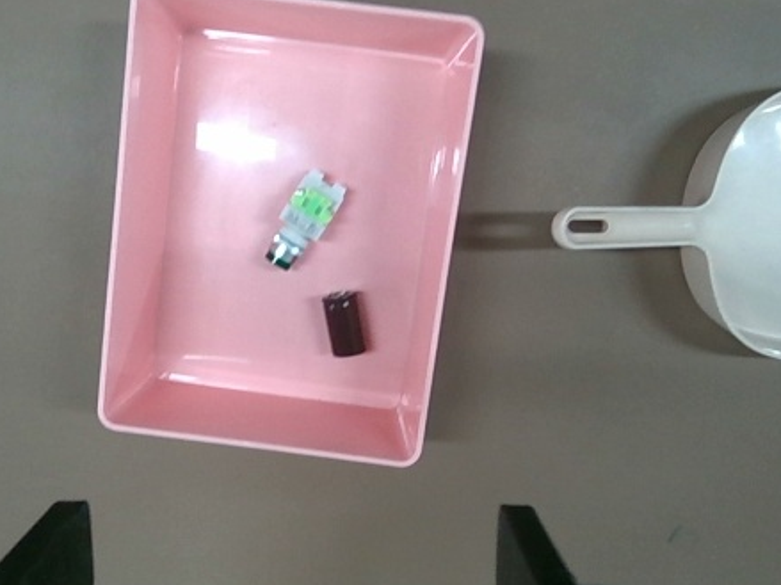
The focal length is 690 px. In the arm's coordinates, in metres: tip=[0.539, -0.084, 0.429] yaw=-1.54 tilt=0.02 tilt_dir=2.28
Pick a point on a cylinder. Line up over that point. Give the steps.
Cylinder: pixel (344, 322)
Going straight down, the gripper lands at: (335, 309)
Error right in the picture ≈ 0.007 m
Error up in the picture ≈ -0.012 m
Picture right, in the arm's axes = (cos(yaw), sin(yaw)) = (cos(-1.54), sin(-1.54)) = (0.031, -1.000)
Picture up, in the arm's axes = (-sin(yaw), cos(yaw)) = (1.000, 0.031)
Move = error right × picture right + error up × picture up = 0.007 × (0.031, -1.000) + (-0.012) × (1.000, 0.031) = (-0.012, -0.007) m
Target = tip + move = (0.539, -0.084) + (-0.012, -0.007) = (0.527, -0.091) m
Length of the move = √((-0.012)² + (-0.007)²) = 0.014 m
Lined up before moving (within 0.02 m)? 0.014 < 0.02, so yes
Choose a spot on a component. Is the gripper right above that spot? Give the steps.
Component: pixel (303, 221)
Going straight down, the gripper lands at: (335, 309)
Error right in the picture ≈ -0.024 m
Error up in the picture ≈ 0.073 m
Picture right, in the arm's axes = (cos(yaw), sin(yaw)) = (cos(-1.54), sin(-1.54)) = (0.031, -1.000)
Picture up, in the arm's axes = (-sin(yaw), cos(yaw)) = (1.000, 0.031)
Move = error right × picture right + error up × picture up = -0.024 × (0.031, -1.000) + 0.073 × (1.000, 0.031) = (0.072, 0.026) m
Target = tip + move = (0.539, -0.084) + (0.072, 0.026) = (0.611, -0.058) m
Length of the move = √(0.072² + 0.026²) = 0.077 m
Lined up (within 0.02 m)? 0.077 ≥ 0.02, so no
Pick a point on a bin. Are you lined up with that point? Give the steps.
Bin: pixel (223, 333)
Going straight down, the gripper lands at: (335, 309)
Error right in the picture ≈ -0.098 m
Error up in the picture ≈ -0.022 m
Picture right, in the arm's axes = (cos(yaw), sin(yaw)) = (cos(-1.54), sin(-1.54)) = (0.031, -1.000)
Picture up, in the arm's axes = (-sin(yaw), cos(yaw)) = (1.000, 0.031)
Move = error right × picture right + error up × picture up = -0.098 × (0.031, -1.000) + (-0.022) × (1.000, 0.031) = (-0.025, 0.097) m
Target = tip + move = (0.539, -0.084) + (-0.025, 0.097) = (0.514, 0.013) m
Length of the move = √((-0.025)² + 0.097²) = 0.100 m
Lined up (within 0.02 m)? 0.100 ≥ 0.02, so no
